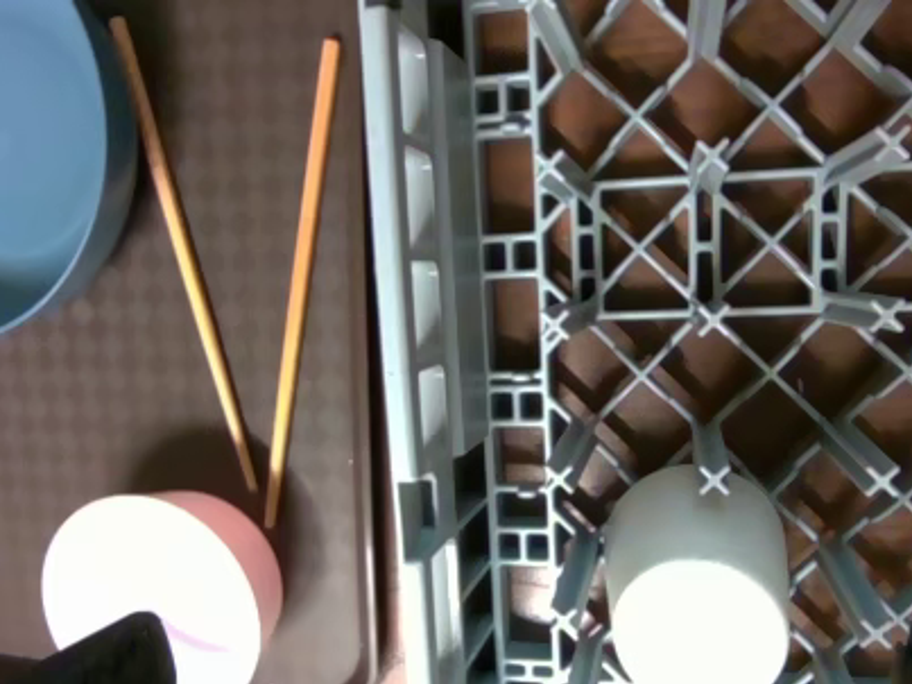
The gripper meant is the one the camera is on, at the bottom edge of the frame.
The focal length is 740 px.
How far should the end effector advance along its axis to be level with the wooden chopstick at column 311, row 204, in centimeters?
About 28.6cm along the axis.
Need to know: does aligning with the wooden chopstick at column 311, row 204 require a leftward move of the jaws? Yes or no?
Yes
